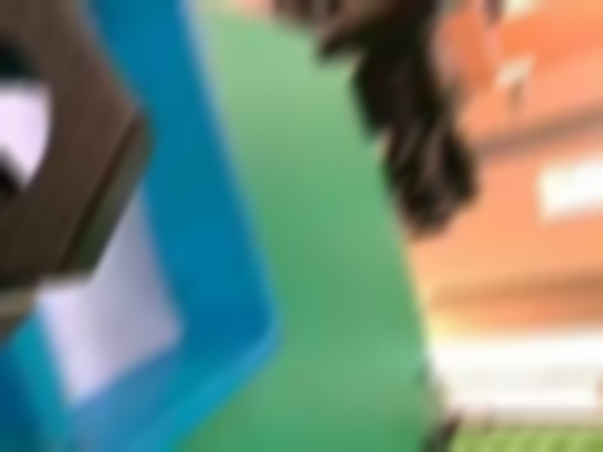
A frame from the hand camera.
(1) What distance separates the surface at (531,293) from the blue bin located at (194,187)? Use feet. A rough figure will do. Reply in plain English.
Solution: The distance is about 7 ft.
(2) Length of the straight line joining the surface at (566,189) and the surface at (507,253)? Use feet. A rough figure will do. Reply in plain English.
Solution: The distance is about 1 ft.
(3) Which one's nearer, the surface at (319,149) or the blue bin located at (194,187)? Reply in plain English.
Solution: That's the blue bin located at (194,187).
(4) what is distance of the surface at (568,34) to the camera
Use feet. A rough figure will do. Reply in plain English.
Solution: It's roughly 7 ft from the lens.
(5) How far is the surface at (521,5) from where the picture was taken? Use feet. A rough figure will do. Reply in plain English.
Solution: It's roughly 7 ft from the lens.
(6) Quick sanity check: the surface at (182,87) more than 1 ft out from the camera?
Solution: yes
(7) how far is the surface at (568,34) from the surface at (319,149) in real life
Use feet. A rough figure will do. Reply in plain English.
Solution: That's roughly 6 ft.
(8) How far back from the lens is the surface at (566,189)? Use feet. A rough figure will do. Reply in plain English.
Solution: 7 ft.
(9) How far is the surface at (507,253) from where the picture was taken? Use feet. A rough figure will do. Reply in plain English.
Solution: Roughly 7 ft.
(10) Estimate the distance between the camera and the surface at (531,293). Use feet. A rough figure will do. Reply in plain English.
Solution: I'd estimate 7 ft.
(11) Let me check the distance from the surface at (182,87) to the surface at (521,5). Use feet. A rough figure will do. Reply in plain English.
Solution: Around 7 ft.
